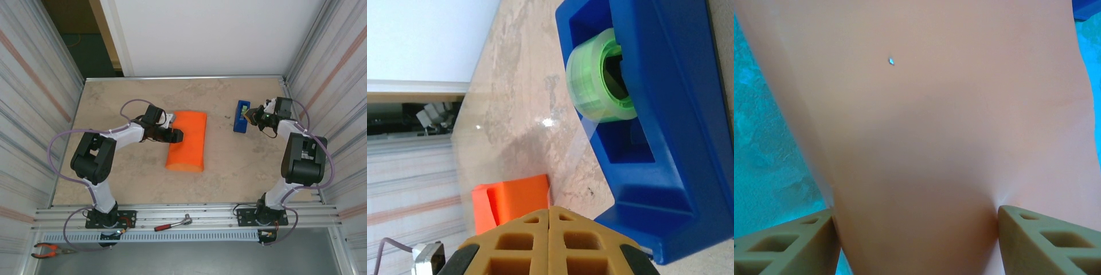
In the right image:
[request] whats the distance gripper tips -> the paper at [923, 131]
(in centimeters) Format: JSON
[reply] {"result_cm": 3.7}
